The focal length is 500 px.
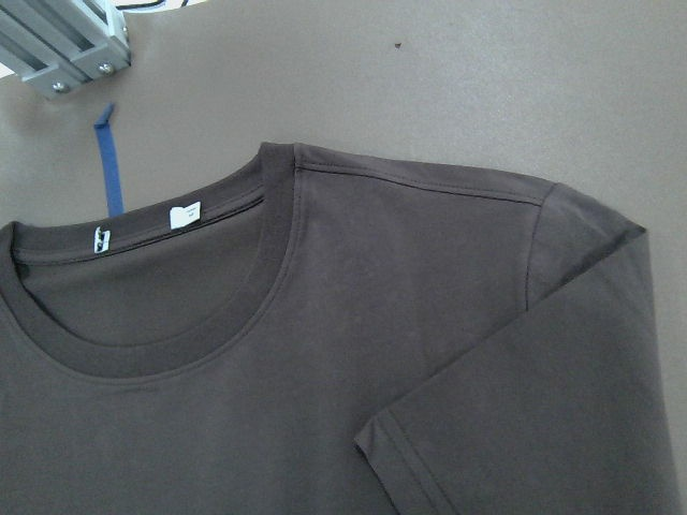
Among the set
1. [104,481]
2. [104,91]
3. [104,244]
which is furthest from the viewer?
[104,91]

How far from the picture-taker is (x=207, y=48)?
0.304 m

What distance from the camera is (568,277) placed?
0.761 feet

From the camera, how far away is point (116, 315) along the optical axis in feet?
0.914

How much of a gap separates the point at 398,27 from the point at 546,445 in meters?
0.231

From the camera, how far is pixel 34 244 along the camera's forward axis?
299mm

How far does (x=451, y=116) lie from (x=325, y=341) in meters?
0.136

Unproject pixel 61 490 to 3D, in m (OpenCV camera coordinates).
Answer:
(-0.150, 0.125, 0.263)

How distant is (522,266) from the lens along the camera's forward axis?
238 mm

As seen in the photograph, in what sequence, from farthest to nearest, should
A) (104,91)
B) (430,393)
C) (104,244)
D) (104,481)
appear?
(104,91), (104,244), (104,481), (430,393)

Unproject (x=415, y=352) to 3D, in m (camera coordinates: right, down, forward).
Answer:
(0.034, 0.047, 0.239)

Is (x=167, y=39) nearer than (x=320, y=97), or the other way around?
(x=320, y=97)

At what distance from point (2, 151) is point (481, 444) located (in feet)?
1.096

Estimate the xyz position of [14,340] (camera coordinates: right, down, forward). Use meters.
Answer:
(-0.192, 0.049, 0.288)

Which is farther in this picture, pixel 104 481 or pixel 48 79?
pixel 48 79

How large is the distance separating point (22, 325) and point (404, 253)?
0.225m

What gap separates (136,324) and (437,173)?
0.183 m

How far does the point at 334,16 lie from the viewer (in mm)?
293

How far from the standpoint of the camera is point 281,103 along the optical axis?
0.287 m

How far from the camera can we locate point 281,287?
0.858 ft

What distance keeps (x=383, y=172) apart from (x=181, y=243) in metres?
0.119

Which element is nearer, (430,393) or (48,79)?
(430,393)

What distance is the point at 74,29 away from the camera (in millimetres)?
272
